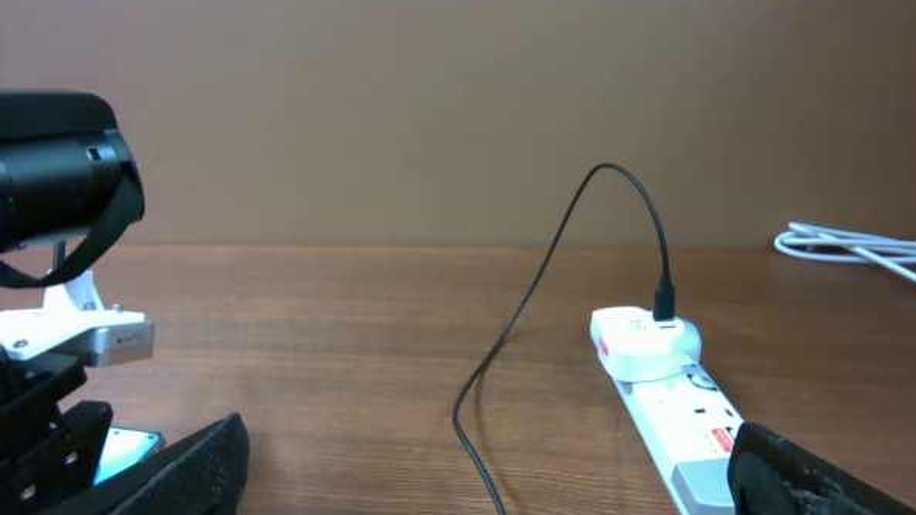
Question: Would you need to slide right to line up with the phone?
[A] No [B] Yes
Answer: [A]

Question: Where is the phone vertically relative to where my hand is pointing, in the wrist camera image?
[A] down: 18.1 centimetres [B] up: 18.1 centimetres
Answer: [A]

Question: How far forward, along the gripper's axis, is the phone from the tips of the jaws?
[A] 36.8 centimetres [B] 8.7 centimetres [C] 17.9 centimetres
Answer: [C]

